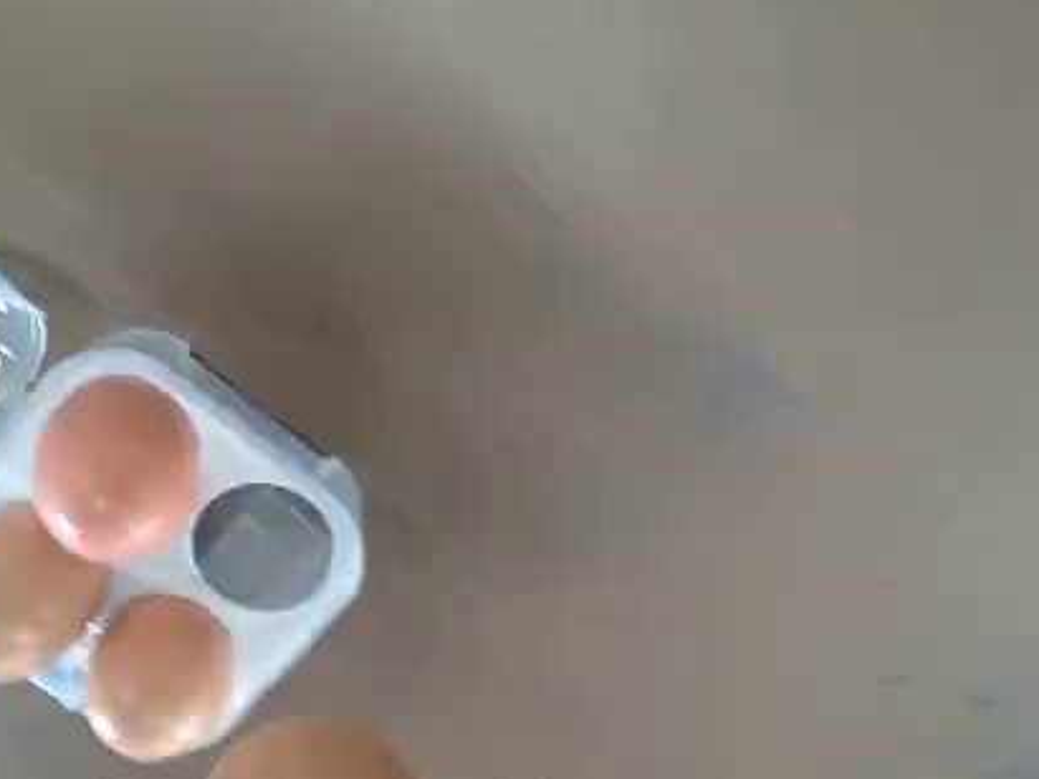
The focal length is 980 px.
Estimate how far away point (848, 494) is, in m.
0.30
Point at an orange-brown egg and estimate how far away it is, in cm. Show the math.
Pixel: (160, 663)
Edge pixels: (140, 760), (180, 598)
Size in pixels = √((180 - 140)² + (760 - 598)²) = 167 px
Real size ≈ 4.6 cm
Distance = focal length × real size / size in pixels = 980 × 4.6 / 167 = 27.0 cm
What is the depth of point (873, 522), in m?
0.30
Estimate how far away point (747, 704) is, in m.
0.33
